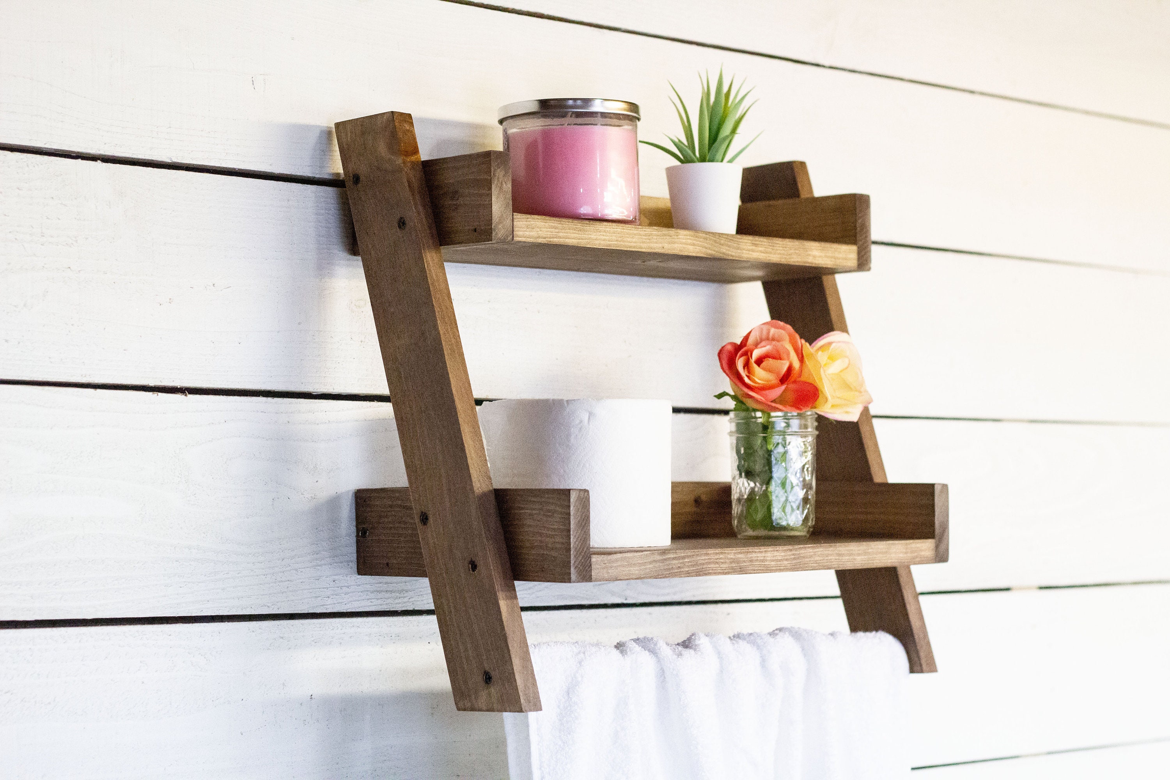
**Please estimate how far the surface at (1164, 595) lies from the white ceramic planter near (704, 195). Round it. Use a full sentence.**
As the crow flies, the surface at (1164, 595) to the white ceramic planter near (704, 195) is 0.7 m.

**Give me the depth of the wooden wall shelf near (556, 523). Round it. Use a full sentence.**
The wooden wall shelf near (556, 523) has a depth from the camera of 1.1 m.

**The toilet paper roll near (590, 460) — depth? Round it. Use a full sentence.**
In camera coordinates, the toilet paper roll near (590, 460) has a depth of 1.2 m.

**At what distance from the camera does the silver metal lid near (570, 107) appear? Round it. Use a full sentence.**
The depth at the silver metal lid near (570, 107) is 1.2 m.

**i need the depth for the surface at (709, 394)
Round it. Use a full sentence.**
Measured from the camera, the surface at (709, 394) is 1.4 m away.

